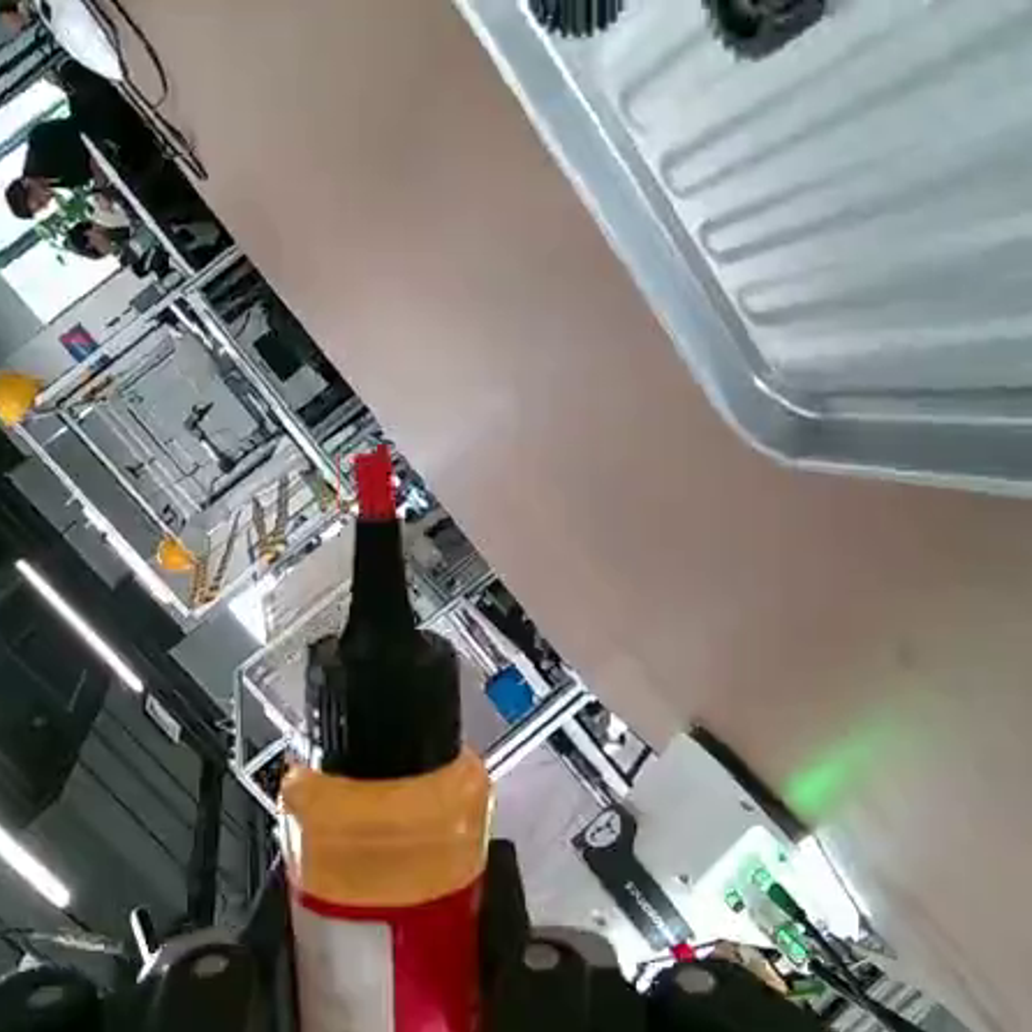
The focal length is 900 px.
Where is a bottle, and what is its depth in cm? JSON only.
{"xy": [387, 822], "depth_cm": 11.4}
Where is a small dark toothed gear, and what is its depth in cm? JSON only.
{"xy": [757, 33], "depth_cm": 16.5}
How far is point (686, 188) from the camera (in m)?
0.234
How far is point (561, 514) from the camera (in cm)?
67.1
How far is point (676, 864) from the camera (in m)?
0.719
